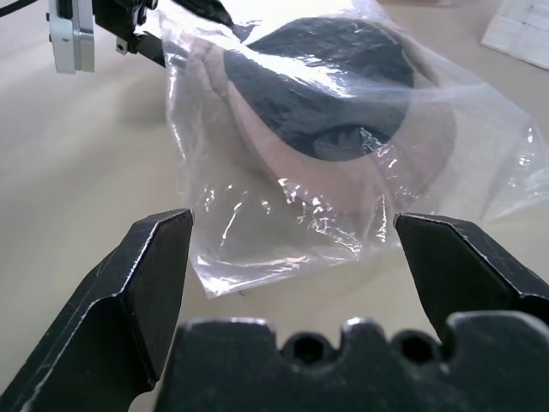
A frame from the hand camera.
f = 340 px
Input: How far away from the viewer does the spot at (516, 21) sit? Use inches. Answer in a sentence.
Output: The range from the camera to the spot at (516, 21) is 11.5 in.
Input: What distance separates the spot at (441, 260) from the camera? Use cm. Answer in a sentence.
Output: The distance from the camera to the spot at (441, 260) is 7.9 cm.
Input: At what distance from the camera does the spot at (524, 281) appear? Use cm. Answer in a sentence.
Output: Looking through the camera, the spot at (524, 281) is about 6.0 cm away.
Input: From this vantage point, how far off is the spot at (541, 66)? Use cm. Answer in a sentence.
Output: In this image, the depth of the spot at (541, 66) is roughly 29.9 cm.
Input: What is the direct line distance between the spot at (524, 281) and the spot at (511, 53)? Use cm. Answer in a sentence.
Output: The direct distance between the spot at (524, 281) and the spot at (511, 53) works out to 34.1 cm.
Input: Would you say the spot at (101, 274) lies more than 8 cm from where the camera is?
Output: no
